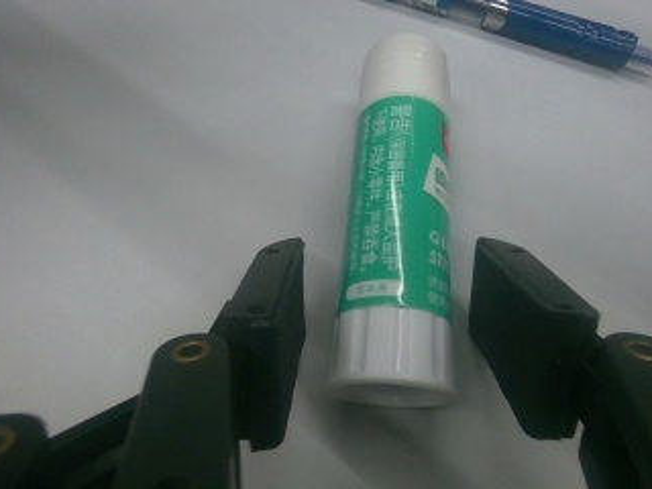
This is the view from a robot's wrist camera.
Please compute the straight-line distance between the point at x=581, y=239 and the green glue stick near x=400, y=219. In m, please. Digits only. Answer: 0.059
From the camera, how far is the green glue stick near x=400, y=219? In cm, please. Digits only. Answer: 9.4
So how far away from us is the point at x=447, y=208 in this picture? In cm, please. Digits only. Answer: 10.2
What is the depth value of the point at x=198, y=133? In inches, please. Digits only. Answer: 5.6
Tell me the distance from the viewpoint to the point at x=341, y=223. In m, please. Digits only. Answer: 0.123
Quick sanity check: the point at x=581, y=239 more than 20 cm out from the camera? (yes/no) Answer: No
